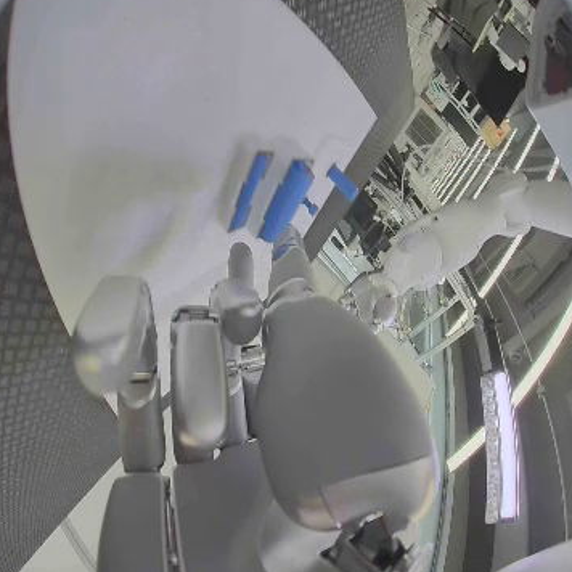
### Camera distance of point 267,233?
roughly 18 cm

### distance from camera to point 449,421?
roughly 163 cm

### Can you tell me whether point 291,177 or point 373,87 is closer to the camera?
point 291,177

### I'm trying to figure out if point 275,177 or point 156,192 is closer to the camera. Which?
point 156,192

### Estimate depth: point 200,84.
roughly 7 cm

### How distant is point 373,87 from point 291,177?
roughly 18 cm

